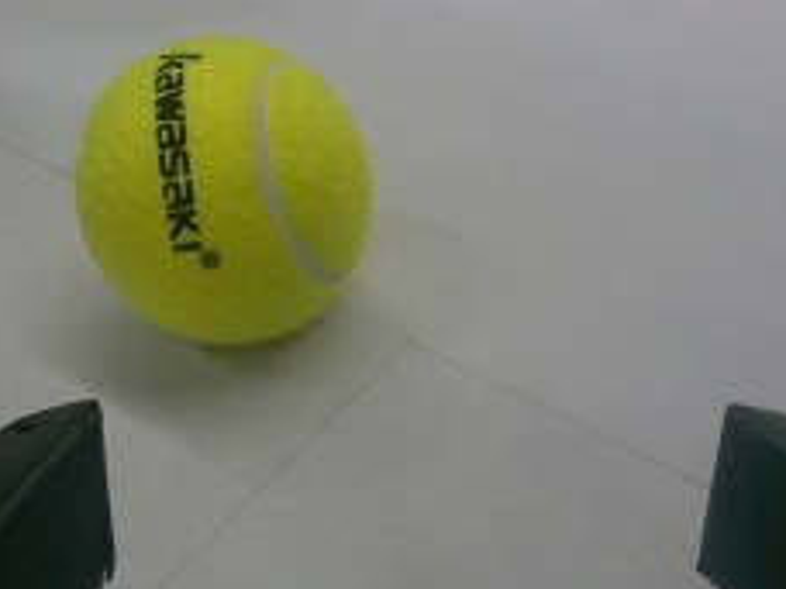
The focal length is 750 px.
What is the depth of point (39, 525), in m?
0.08
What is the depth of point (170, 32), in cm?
31.5
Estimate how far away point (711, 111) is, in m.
0.26
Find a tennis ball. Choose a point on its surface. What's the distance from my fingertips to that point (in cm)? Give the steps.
Where the fingertips would meet: at (395, 449), depth ≈ 11.2 cm
Tennis ball: at (222, 184), depth ≈ 14.3 cm
Ahead = object depth - fingertip depth = 14.3 - 11.2 = 3.1 cm
Right of the fingertips ≈ -3.1 cm
Down from the fingertips ≈ -4.9 cm
Straight-line distance = sqrt(ahead^2 + right^2 + down^2) = sqrt(3.1^2 + (-3.1)^2 + (-4.9)^2) = 6.6 cm
